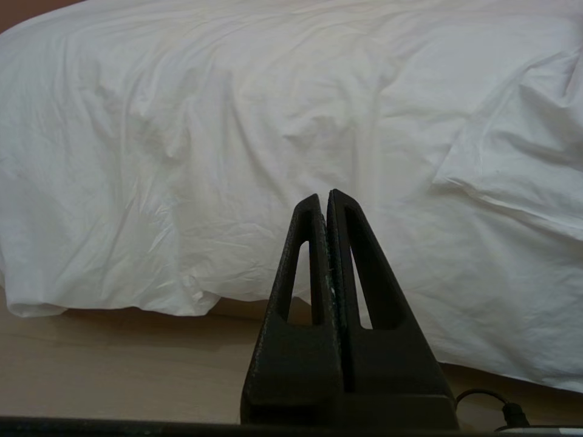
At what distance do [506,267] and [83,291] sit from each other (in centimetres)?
61.5

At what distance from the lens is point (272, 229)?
514 millimetres

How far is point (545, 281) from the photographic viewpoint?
0.50 metres

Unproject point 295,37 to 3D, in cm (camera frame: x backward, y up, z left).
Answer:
(-56.0, 25.5, -0.6)

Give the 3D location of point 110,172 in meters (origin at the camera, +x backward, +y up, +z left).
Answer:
(-0.579, 0.068, 0.266)

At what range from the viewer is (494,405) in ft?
2.36

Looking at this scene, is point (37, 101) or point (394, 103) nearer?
point (394, 103)

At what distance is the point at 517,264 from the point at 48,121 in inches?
27.08

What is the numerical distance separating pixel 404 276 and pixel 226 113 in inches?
12.35

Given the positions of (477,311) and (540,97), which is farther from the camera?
(477,311)

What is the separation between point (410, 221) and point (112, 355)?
0.71 meters

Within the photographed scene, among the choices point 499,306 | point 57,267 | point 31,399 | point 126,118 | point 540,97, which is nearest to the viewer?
point 540,97

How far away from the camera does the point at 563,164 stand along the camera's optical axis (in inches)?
17.96

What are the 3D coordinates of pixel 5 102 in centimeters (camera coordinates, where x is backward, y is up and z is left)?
(-61.0, 18.1, 44.5)

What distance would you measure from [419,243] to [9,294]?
25.49 inches

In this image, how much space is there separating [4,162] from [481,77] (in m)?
0.70

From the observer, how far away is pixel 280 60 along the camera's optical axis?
531 millimetres

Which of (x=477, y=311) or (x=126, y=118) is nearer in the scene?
(x=477, y=311)

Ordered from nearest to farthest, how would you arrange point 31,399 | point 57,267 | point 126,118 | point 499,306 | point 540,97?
point 540,97 < point 499,306 < point 126,118 < point 57,267 < point 31,399

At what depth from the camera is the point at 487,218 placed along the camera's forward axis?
482 millimetres

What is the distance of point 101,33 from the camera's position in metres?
0.62

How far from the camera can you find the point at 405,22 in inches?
22.50

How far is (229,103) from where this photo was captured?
1.701 ft
